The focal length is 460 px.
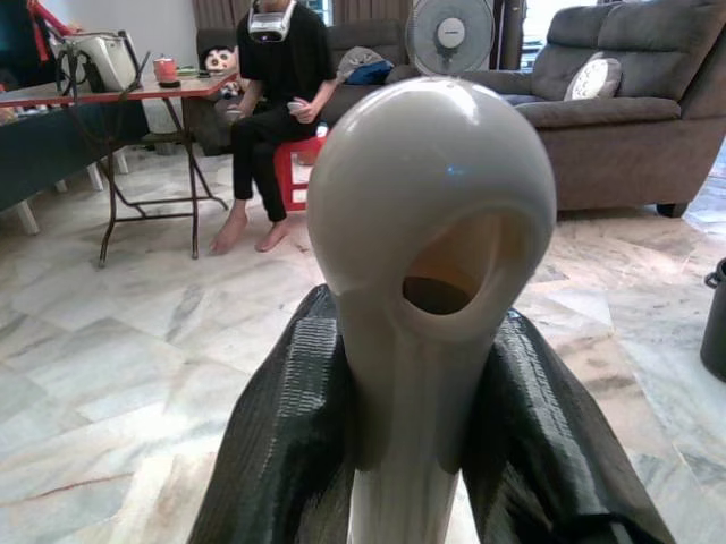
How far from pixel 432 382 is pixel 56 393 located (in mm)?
1482

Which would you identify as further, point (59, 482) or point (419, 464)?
point (59, 482)

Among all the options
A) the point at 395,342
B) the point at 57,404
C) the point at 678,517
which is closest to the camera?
the point at 395,342

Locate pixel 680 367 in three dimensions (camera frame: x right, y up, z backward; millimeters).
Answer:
(801, -254, -1187)

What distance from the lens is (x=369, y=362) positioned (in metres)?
0.06

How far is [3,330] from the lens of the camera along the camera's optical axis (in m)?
1.51

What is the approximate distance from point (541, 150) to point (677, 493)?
1.09 meters

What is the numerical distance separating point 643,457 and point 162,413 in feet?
3.63

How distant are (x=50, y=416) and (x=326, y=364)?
1.41 metres

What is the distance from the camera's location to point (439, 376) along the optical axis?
6.4 centimetres

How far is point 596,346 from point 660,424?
0.28m

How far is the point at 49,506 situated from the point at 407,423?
3.897 feet

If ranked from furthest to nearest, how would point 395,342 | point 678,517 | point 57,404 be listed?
point 57,404, point 678,517, point 395,342

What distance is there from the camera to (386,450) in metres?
0.07

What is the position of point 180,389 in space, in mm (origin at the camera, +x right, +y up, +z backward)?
(-502, -320, -1227)

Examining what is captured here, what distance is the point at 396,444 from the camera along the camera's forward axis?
0.07 meters

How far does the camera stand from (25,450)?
3.518 ft

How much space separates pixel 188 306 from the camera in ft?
5.21

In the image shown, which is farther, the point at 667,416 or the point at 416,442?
the point at 667,416

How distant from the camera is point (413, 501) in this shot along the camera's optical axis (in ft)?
0.28

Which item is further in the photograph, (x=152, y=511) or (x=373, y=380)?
(x=152, y=511)

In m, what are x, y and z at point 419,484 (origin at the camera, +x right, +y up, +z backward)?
(0.009, -0.038, -0.081)

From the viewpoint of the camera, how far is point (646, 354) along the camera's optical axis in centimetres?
124.2
